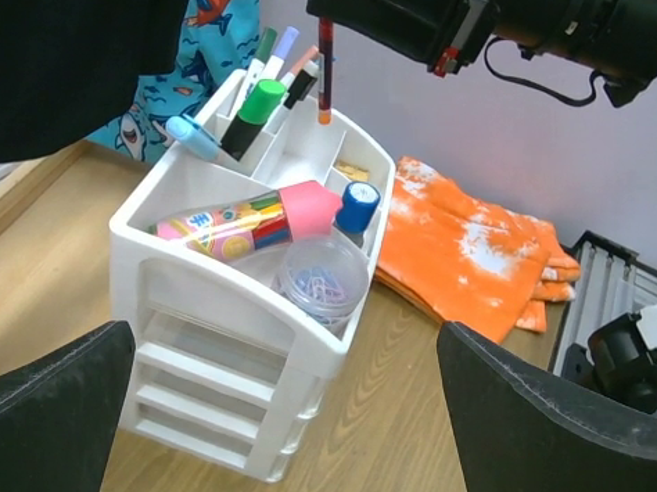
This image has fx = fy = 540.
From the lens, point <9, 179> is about 612 millimetres away.
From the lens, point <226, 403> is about 445 millimetres away.
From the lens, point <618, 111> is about 794 millimetres away.
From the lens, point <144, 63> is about 431 millimetres away.
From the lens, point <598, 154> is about 839 millimetres away.
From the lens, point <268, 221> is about 362 millimetres away.
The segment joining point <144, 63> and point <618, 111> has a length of 670 millimetres.
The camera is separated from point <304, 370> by 367 millimetres.
